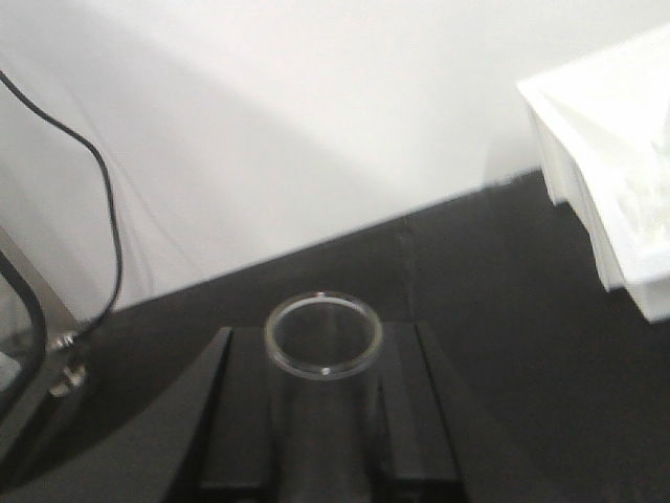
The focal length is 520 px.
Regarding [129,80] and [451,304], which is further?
[129,80]

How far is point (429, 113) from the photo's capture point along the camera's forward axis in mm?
564

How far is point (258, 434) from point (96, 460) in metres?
0.024

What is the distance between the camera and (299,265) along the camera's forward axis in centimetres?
64.2

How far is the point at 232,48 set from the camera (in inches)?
21.88

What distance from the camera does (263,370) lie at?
0.319ft

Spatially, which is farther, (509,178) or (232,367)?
(509,178)

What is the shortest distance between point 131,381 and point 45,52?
37.7 centimetres

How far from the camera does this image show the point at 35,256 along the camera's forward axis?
715 mm

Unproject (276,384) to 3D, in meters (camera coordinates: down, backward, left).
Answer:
(0.025, -0.088, 0.007)

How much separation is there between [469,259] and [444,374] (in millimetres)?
421

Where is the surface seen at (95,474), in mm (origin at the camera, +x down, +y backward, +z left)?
(30, -67, 28)

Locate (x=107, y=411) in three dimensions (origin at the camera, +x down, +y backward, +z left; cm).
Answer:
(18.5, -55.4, 22.4)

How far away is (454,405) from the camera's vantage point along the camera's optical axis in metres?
0.086

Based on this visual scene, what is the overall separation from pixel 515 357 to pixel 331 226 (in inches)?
12.33

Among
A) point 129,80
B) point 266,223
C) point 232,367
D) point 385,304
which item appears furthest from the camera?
point 266,223

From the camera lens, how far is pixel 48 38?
57.4cm

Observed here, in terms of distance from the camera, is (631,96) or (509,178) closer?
(631,96)

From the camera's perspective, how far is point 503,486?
6.9 cm

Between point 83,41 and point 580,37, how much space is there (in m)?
0.515

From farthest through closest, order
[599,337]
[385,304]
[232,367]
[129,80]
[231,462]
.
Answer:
1. [129,80]
2. [385,304]
3. [599,337]
4. [232,367]
5. [231,462]

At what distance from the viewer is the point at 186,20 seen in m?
0.548

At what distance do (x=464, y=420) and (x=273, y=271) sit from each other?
581 millimetres
